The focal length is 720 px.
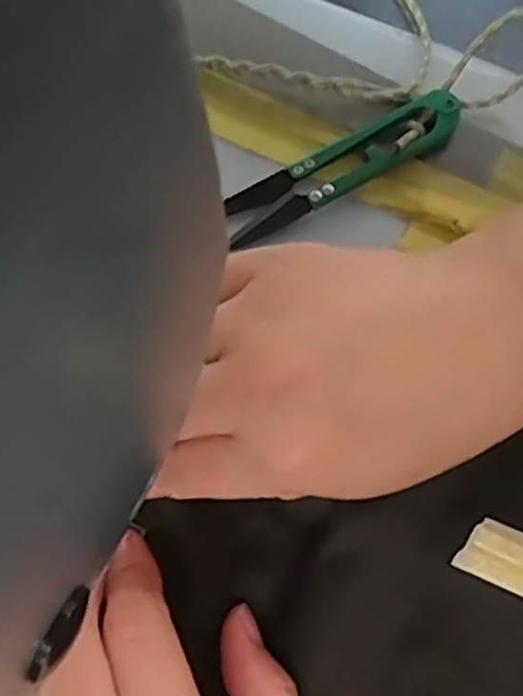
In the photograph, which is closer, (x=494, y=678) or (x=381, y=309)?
(x=381, y=309)

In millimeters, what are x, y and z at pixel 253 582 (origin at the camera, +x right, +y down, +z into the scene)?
(-2, 74, 231)

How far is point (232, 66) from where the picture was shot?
0.930 ft

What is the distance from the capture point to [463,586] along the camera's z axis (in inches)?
8.97

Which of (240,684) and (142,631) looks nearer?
(142,631)

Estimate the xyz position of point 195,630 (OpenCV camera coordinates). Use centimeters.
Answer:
(-2.0, 8.5, 22.1)

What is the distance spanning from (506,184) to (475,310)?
9.3 cm

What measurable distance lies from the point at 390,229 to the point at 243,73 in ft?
0.283

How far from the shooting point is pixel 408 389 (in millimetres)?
190

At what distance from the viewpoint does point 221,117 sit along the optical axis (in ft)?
0.925

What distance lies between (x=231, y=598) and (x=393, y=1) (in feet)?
0.820

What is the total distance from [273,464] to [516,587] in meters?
0.097

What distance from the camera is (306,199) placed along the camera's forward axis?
267 mm

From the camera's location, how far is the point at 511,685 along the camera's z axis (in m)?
0.218

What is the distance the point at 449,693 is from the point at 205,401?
118 millimetres

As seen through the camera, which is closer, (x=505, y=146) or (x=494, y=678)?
(x=494, y=678)

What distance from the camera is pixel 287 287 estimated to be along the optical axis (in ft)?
0.641

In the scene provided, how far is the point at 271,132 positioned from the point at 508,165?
0.304ft

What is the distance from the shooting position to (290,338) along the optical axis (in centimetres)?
18.8

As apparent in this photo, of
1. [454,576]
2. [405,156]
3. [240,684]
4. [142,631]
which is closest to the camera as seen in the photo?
[142,631]

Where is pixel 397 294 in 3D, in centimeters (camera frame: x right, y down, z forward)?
(3.9, -1.5, 20.2)

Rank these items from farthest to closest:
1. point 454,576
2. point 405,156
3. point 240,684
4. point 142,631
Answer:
1. point 405,156
2. point 454,576
3. point 240,684
4. point 142,631

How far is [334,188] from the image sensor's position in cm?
26.7
